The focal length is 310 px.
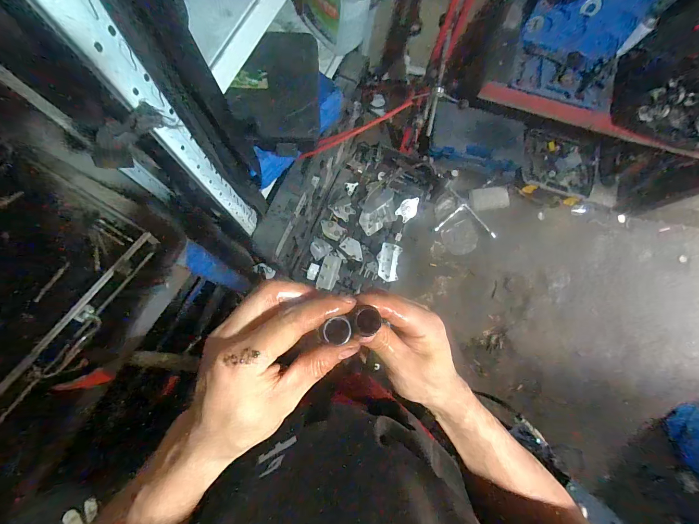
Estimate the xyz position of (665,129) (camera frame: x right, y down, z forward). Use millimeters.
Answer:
(1074, -449, 1048)

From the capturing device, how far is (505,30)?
1089 millimetres

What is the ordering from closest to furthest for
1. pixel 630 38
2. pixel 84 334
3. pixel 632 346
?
pixel 84 334 → pixel 630 38 → pixel 632 346

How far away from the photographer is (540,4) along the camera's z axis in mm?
1038

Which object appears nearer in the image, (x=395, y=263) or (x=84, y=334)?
(x=84, y=334)

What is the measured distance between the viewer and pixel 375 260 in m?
1.362

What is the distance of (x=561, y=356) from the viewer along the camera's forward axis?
1488 millimetres

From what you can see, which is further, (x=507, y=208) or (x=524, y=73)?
(x=507, y=208)

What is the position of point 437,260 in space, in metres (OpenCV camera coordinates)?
(0.424, -0.006, 1.479)

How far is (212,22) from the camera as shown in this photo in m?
0.462

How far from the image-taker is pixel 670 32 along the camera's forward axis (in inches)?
38.84

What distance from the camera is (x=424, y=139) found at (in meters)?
1.472

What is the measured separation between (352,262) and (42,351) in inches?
40.05

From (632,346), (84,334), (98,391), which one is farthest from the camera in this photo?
(632,346)

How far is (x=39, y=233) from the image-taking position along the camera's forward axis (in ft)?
2.015

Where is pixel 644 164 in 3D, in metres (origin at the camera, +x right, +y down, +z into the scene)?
(1.486, -0.493, 1.554)

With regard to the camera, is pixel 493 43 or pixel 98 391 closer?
pixel 98 391

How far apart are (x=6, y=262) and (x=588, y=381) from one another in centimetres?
196.4

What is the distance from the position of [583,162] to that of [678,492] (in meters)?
1.476

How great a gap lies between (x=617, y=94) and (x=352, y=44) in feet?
3.151

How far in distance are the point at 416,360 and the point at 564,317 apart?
1664 millimetres

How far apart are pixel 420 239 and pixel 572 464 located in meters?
1.245

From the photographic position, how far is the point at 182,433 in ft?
0.735
